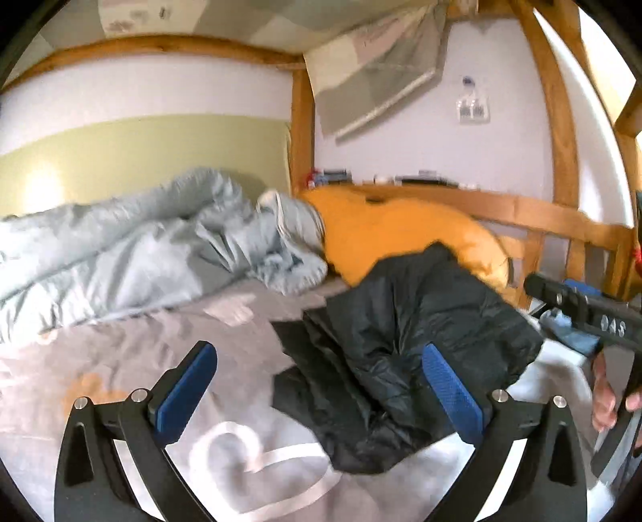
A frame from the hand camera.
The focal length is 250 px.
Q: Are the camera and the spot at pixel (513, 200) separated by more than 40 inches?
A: nope
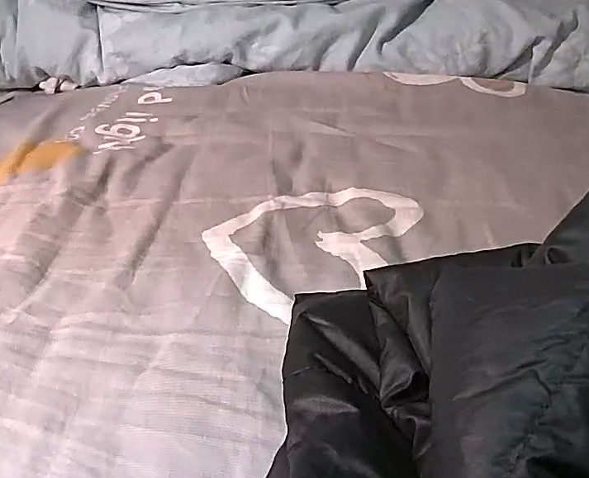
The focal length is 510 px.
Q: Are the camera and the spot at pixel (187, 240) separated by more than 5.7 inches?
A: yep
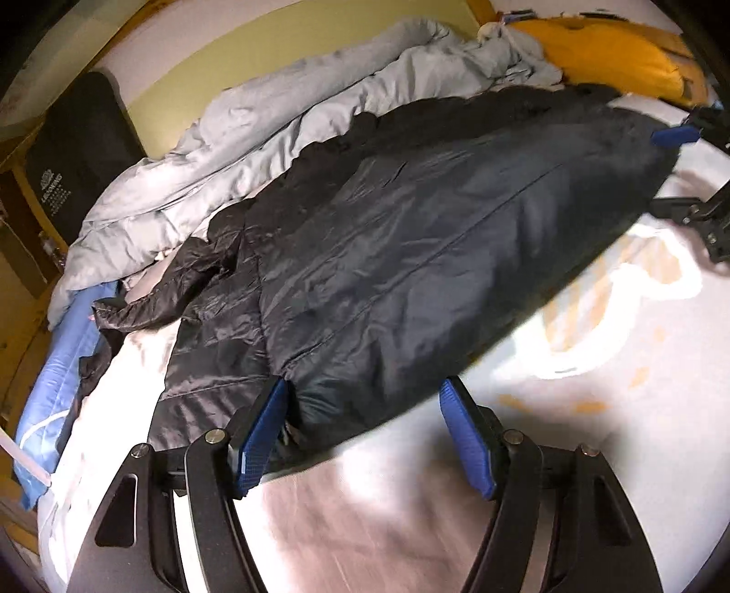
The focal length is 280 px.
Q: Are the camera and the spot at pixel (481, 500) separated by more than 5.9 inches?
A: nope
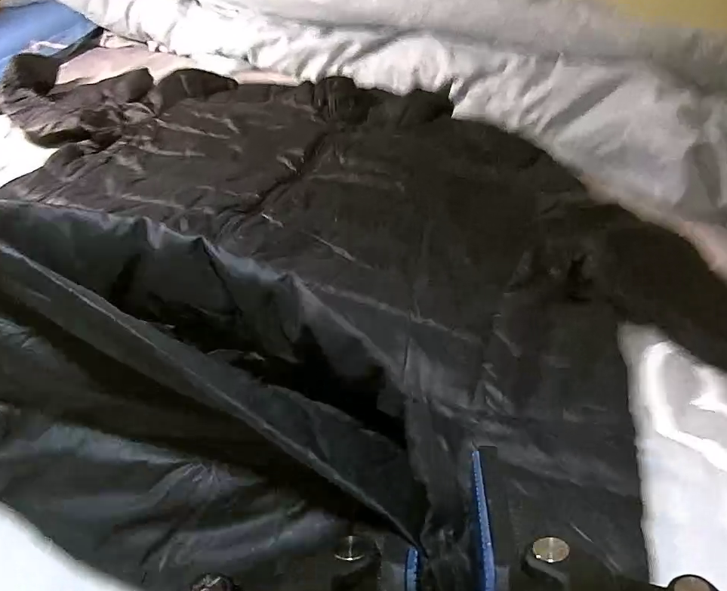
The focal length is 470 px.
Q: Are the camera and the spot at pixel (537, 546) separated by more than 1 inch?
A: yep
